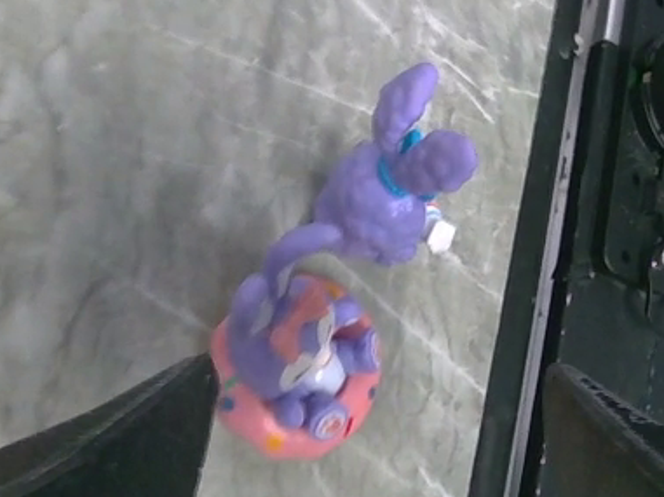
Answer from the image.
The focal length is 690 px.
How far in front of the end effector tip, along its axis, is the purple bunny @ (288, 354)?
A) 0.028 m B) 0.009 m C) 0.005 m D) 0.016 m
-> A
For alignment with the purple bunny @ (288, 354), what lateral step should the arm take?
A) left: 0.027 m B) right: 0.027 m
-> A
